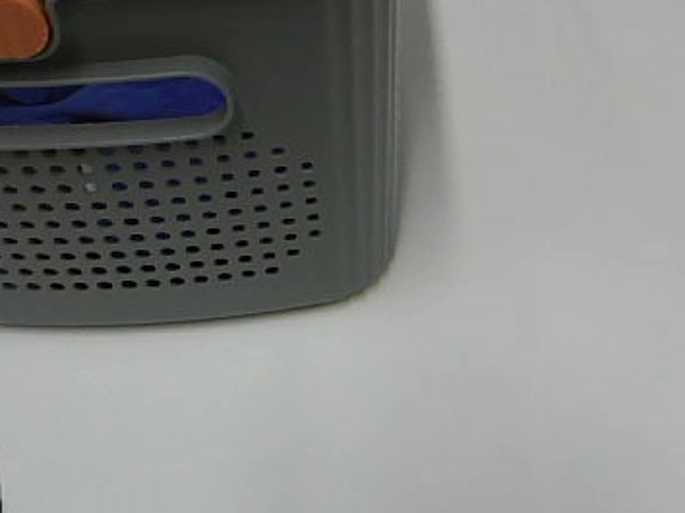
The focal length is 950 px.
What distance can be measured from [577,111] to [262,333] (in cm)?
22.4

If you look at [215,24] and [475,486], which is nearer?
[215,24]

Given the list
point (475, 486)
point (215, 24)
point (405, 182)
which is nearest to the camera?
point (215, 24)

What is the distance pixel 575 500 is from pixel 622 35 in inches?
12.30

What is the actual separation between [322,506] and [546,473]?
0.303ft

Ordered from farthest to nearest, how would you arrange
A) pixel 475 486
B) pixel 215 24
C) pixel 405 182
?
1. pixel 405 182
2. pixel 475 486
3. pixel 215 24

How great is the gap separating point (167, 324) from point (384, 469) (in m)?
0.128

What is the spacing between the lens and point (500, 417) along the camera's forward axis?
1.334 ft

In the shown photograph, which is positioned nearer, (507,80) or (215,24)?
(215,24)

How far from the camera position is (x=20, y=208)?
1.246ft

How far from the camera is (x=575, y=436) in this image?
398mm

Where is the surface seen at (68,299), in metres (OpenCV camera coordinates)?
(-0.120, 0.019, 0.428)

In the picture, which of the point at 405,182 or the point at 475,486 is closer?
the point at 475,486

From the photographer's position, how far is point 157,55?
319 millimetres

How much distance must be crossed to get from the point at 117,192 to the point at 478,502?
18.8 centimetres

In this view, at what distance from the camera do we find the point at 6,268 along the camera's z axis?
412 millimetres

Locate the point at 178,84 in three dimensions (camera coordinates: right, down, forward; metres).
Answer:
(-0.057, -0.060, 0.339)

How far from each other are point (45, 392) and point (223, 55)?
0.192 meters

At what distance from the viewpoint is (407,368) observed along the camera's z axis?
1.400 ft

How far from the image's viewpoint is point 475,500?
382 mm

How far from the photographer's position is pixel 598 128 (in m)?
0.522

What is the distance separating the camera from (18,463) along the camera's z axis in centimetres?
41.0

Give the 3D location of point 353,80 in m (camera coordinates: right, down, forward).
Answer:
(0.004, -0.063, 0.344)
